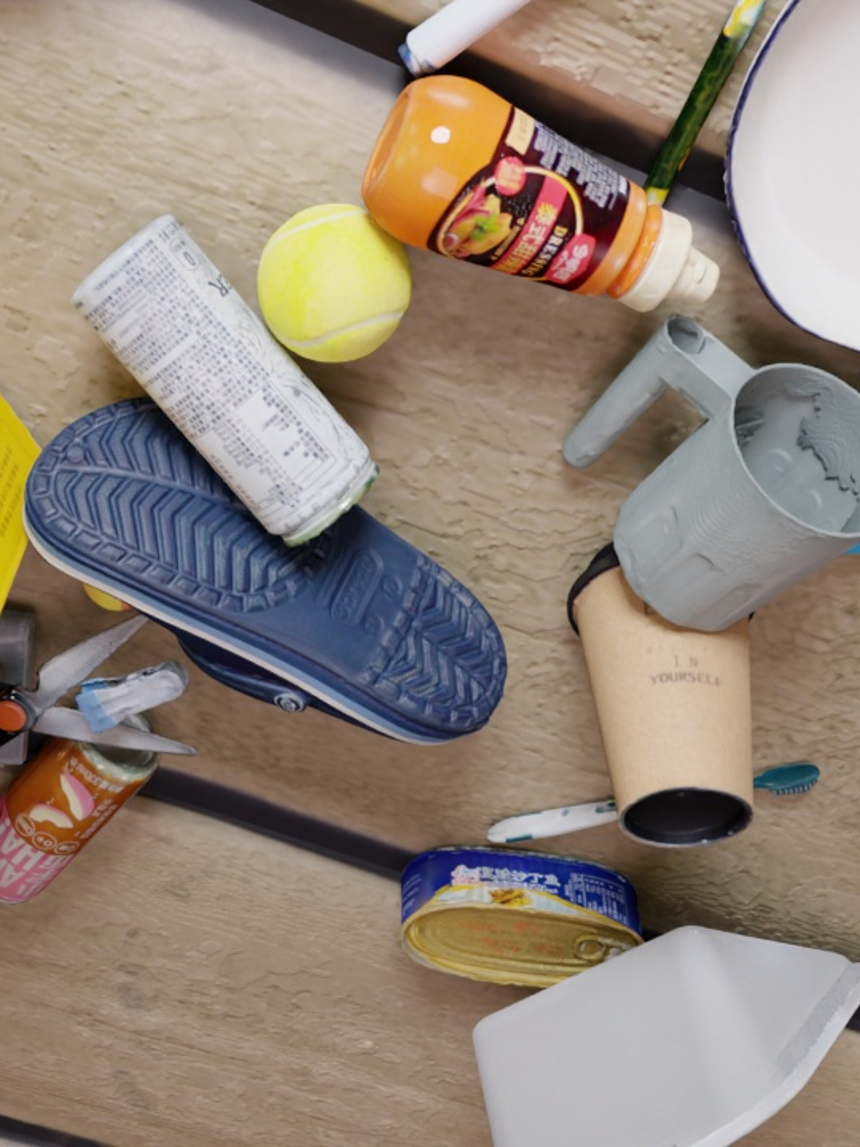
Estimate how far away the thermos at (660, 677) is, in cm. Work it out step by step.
Edge pixels: (611, 543), (685, 847)
Real size parallel to the image plane ≈ 15.1 cm
Size in the image = sqrt((685 - 611)^2 + (847 - 543)^2) = 313 px
Focal length ≈ 1460 px
Depth = focal length * real size / size in the image = 1460 * 15.1 / 313 = 70.4 cm
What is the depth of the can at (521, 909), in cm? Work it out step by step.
Edge pixels: (400, 909), (641, 930)
Real size parallel to the image plane ≈ 14.7 cm
Size in the image = sqrt((641 - 400)^2 + (930 - 909)^2) = 242 px
Depth = focal length * real size / size in the image = 1460 * 14.7 / 242 = 88.7 cm
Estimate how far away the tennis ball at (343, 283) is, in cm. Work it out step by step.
Edge pixels: (334, 204), (334, 363)
Real size parallel to the image plane ≈ 6.7 cm
Size in the image = 363 - 204 = 159 px
Depth = focal length * real size / size in the image = 1460 * 6.7 / 159 = 61.5 cm
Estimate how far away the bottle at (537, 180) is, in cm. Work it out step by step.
Edge pixels: (370, 153), (717, 270)
Real size parallel to the image plane ≈ 14.7 cm
Size in the image = sqrt((717 - 370)^2 + (270 - 153)^2) = 366 px
Depth = focal length * real size / size in the image = 1460 * 14.7 / 366 = 58.6 cm
